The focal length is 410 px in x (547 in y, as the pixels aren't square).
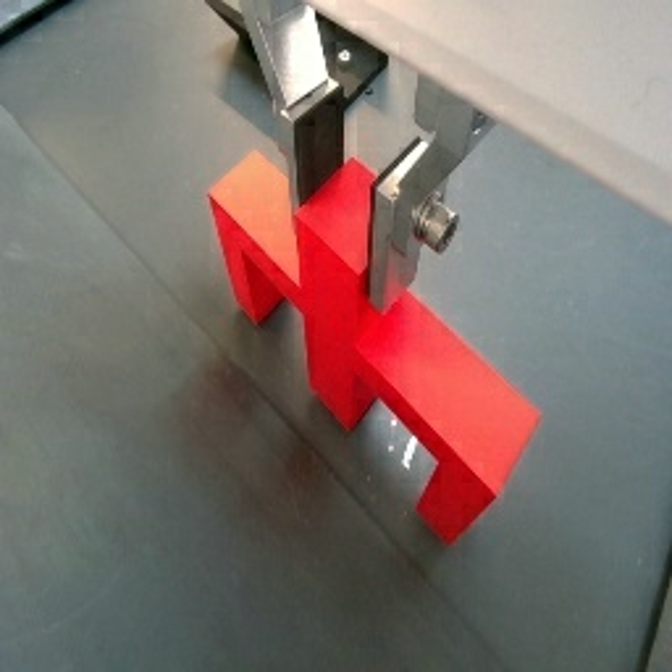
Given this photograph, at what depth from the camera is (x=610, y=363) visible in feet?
0.784

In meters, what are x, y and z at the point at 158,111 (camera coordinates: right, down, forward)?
(-0.135, -0.134, 0.323)

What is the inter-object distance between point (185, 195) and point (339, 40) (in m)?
0.166

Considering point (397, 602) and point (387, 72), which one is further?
point (387, 72)

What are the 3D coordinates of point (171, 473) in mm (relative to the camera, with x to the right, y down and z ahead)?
(-60, 39, 155)

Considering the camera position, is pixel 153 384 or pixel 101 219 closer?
pixel 153 384

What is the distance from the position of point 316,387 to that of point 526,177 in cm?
19.8

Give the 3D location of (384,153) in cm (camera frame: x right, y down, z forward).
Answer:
(4.2, -10.2, 30.5)

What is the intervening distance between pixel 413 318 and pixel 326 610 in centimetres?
9.1

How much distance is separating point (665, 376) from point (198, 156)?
0.323m

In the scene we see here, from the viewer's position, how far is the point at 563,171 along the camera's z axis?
29.7 centimetres

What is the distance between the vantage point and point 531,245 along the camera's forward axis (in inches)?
10.72

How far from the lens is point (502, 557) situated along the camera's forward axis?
0.655 feet

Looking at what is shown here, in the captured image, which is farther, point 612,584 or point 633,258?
point 633,258

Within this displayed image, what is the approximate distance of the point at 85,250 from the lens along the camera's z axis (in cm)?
23.1

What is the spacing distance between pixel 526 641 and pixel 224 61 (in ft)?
1.213

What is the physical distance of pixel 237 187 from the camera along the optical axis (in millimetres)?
203

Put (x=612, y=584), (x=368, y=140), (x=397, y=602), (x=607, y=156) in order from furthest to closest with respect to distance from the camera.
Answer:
1. (x=368, y=140)
2. (x=612, y=584)
3. (x=397, y=602)
4. (x=607, y=156)

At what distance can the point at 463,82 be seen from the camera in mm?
72

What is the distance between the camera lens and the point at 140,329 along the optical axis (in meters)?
0.207

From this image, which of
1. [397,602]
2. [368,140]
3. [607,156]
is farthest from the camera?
[368,140]

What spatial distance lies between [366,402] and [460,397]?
69mm

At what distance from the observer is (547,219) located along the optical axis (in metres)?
0.281
